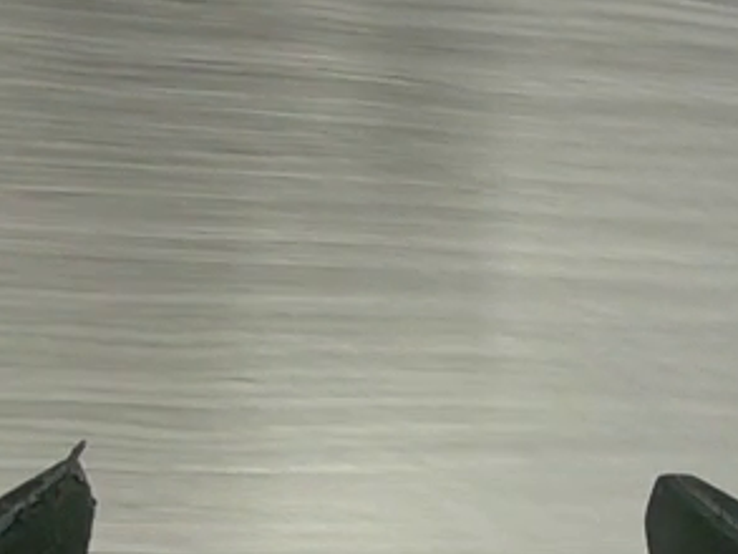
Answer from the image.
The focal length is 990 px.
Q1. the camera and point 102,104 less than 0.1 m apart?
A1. No.

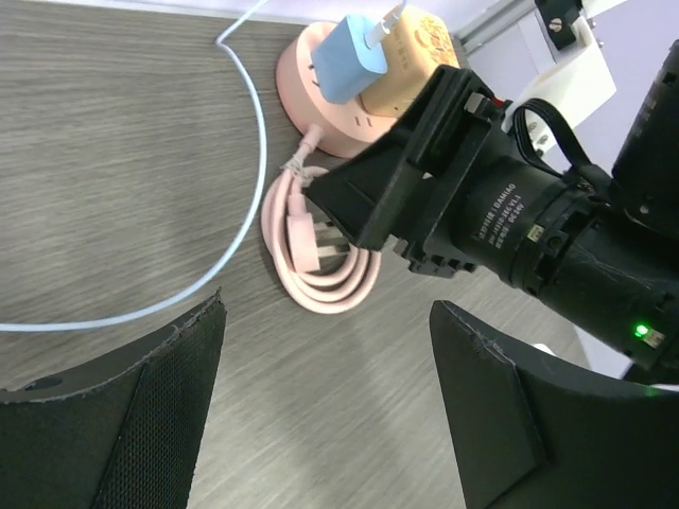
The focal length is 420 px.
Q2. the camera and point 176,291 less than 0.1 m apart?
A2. No.

